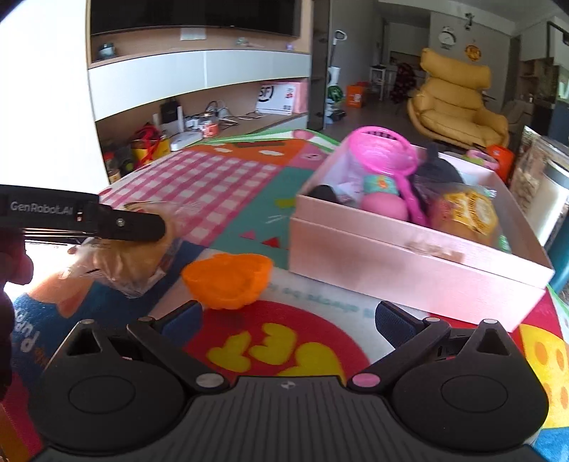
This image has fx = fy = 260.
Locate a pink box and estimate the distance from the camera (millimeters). [409, 270], 160 millimeters
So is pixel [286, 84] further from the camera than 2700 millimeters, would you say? No.
